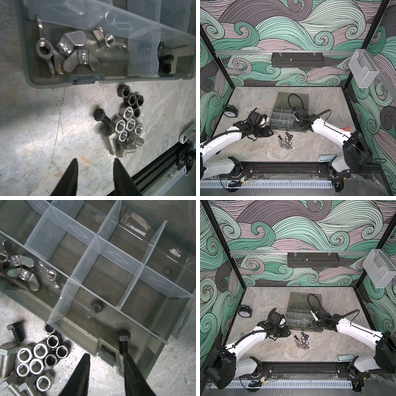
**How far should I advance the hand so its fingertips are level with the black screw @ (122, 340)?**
6.1 centimeters or so.

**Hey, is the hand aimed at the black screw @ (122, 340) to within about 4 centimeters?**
no

